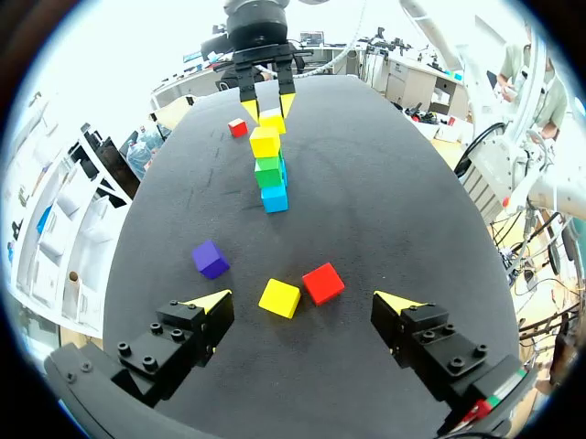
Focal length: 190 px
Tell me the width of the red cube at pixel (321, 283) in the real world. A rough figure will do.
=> 34 mm
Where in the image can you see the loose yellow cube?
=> (279, 298)
